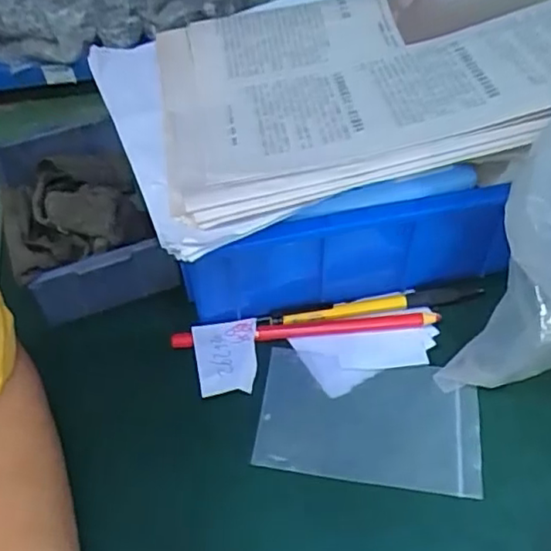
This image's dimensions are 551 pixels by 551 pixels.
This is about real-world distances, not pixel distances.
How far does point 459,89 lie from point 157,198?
0.18 metres

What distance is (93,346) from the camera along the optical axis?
15.67 inches

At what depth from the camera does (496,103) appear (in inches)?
13.19

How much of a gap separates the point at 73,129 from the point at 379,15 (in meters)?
0.25

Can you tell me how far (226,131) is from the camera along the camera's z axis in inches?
14.60

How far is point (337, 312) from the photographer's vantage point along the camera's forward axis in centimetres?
39.3

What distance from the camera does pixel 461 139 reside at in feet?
1.07

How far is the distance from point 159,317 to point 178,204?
0.10 m

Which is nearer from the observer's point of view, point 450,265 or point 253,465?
point 253,465

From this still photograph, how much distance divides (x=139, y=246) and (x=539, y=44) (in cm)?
25.7

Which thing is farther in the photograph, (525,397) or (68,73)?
(68,73)

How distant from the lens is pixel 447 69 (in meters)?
0.37

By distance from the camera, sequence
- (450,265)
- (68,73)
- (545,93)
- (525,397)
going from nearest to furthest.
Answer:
(545,93), (525,397), (450,265), (68,73)

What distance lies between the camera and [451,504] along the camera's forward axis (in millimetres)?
320

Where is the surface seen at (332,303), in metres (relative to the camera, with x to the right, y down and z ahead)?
(0.037, 0.018, 0.396)

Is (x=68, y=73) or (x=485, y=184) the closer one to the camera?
(x=485, y=184)

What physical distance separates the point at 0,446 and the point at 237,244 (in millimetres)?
149

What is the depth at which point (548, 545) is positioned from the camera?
0.988ft

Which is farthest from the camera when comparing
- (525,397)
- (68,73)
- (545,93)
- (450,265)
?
(68,73)

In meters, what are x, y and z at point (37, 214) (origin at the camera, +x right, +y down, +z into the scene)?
(-0.156, -0.040, 0.407)

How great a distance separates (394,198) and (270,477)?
169 millimetres

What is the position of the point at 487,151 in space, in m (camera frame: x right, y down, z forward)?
(0.110, -0.064, 0.327)

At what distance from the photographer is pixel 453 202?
35.0 centimetres
